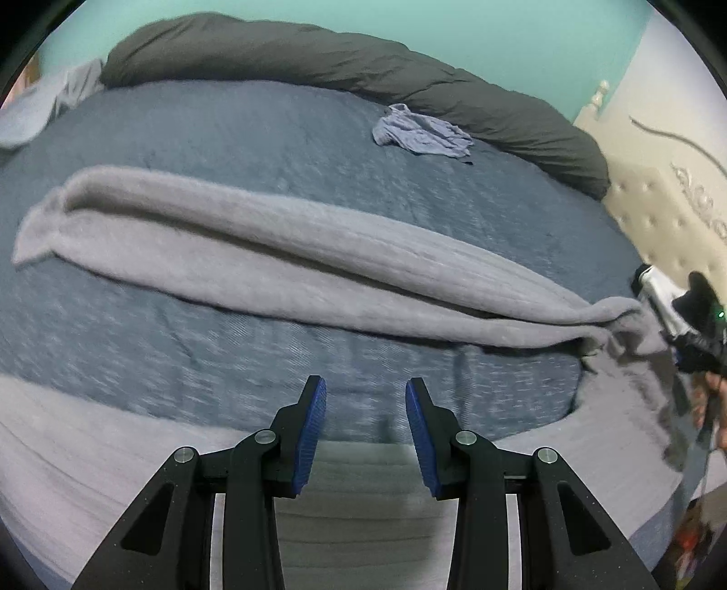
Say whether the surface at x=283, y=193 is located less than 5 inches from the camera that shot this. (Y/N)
N
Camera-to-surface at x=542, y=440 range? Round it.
About 7 inches
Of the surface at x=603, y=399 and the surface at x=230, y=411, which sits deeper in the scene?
The surface at x=603, y=399
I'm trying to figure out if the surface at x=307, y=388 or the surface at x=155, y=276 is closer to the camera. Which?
The surface at x=307, y=388
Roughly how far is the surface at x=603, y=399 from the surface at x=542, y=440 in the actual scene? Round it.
About 5 inches
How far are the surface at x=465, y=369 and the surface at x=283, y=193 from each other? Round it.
About 9 inches
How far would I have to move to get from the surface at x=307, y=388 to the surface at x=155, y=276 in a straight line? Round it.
About 5 inches
